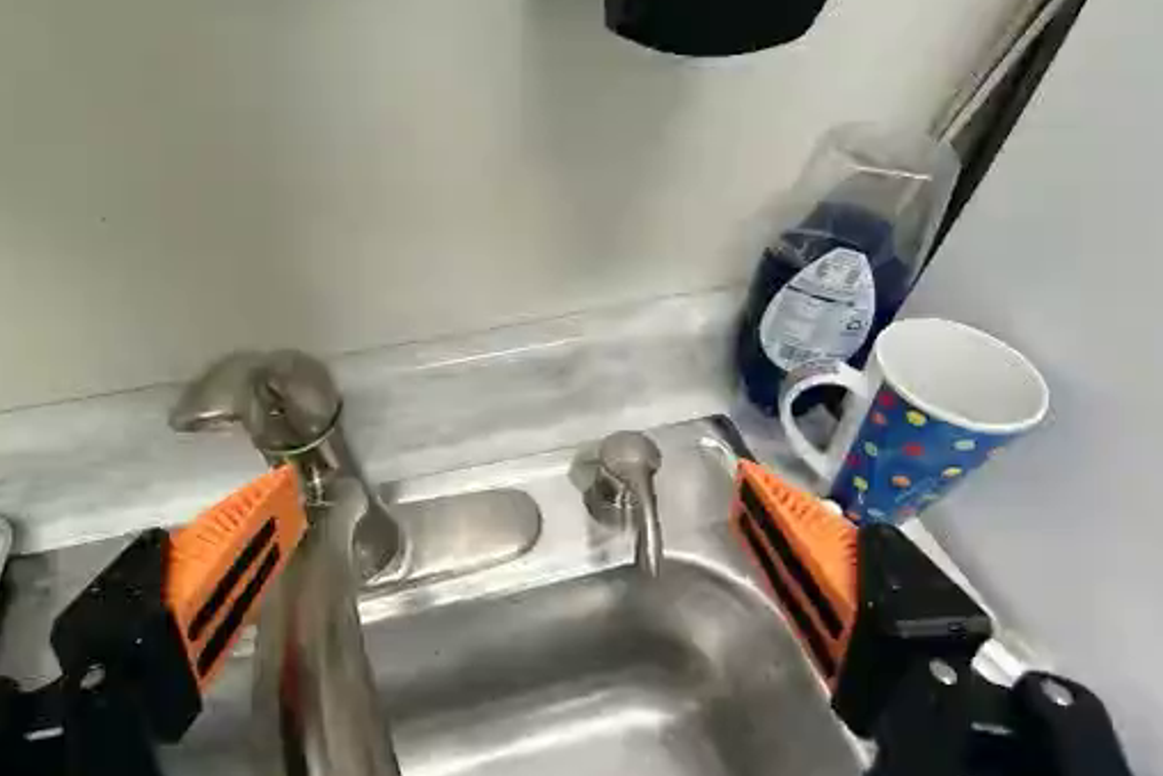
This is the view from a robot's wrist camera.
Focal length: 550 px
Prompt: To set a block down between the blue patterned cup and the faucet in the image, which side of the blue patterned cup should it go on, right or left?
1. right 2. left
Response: 2. left

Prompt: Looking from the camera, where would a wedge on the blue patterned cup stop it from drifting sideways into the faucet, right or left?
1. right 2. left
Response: 2. left

